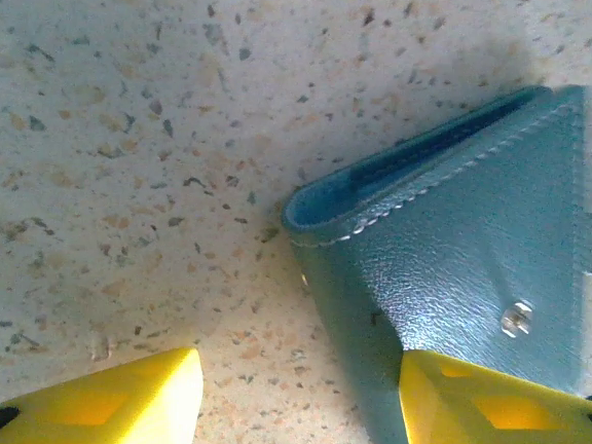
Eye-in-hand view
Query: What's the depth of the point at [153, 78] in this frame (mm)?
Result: 68 millimetres.
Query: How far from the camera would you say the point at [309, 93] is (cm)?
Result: 8.0 centimetres.
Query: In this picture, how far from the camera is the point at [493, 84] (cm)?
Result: 9.6 centimetres.
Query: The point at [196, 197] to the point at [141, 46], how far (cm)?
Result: 2.9 centimetres.
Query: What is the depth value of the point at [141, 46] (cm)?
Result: 6.6 centimetres.
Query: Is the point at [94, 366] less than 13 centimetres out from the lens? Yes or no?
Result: Yes.
